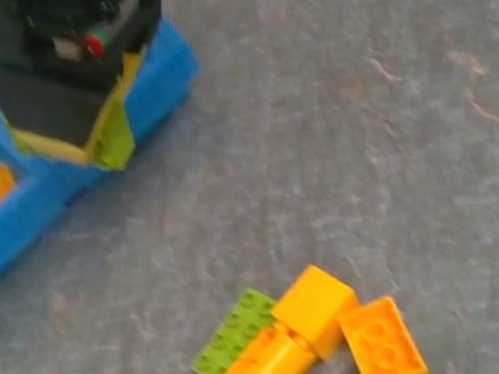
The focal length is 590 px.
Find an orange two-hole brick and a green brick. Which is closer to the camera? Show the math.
Orange two-hole brick: at (392, 368), depth ≈ 30.7 cm
Green brick: at (251, 313), depth ≈ 36.8 cm
Compare the depths: 30.7 < 36.8
Closer: orange two-hole brick
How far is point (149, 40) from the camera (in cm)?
27.8
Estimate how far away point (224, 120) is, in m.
0.494
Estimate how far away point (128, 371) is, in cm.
38.8
